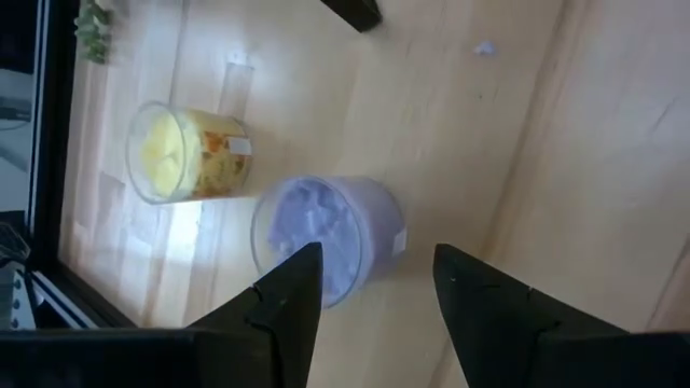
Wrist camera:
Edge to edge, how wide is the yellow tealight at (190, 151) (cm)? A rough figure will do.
I'd put it at 5 cm.

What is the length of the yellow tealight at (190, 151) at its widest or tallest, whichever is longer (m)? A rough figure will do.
Roughly 0.07 m at its longest.

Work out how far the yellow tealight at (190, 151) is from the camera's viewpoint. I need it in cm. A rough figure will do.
17 cm or so.

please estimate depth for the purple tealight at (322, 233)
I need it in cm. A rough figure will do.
That's 13 cm.

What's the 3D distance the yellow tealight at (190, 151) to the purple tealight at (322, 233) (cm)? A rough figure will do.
That's roughly 8 cm.

